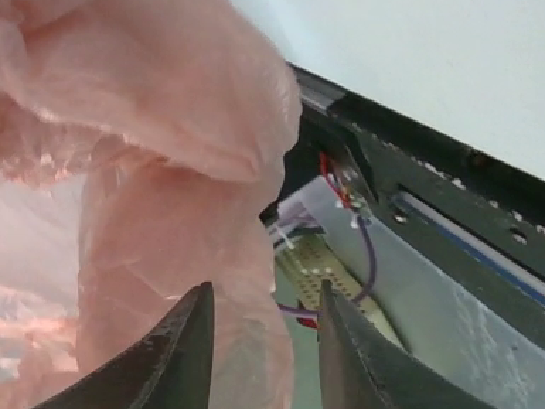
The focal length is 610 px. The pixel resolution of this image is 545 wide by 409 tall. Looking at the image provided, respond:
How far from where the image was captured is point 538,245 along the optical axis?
293 millimetres

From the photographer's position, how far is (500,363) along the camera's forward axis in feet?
1.555

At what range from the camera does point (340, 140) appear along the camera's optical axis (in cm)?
46.6

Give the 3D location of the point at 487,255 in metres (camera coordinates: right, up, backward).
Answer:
(0.128, -0.031, -0.362)

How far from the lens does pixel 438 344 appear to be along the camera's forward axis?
2.164 ft

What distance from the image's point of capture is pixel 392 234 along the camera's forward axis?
524 mm

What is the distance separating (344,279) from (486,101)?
0.672 meters

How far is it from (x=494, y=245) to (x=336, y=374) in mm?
266

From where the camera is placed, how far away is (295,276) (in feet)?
3.116

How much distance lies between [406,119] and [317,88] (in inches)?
4.58

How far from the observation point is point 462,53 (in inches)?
9.86

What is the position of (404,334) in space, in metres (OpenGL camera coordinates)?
(0.183, -0.182, -0.844)

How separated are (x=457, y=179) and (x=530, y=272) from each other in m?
0.063

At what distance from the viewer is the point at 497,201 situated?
309 millimetres

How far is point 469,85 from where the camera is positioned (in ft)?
0.859

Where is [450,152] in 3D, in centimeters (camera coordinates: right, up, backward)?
(9.8, 2.9, -33.8)

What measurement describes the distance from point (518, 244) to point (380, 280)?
0.439m

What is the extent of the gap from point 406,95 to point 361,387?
0.264m
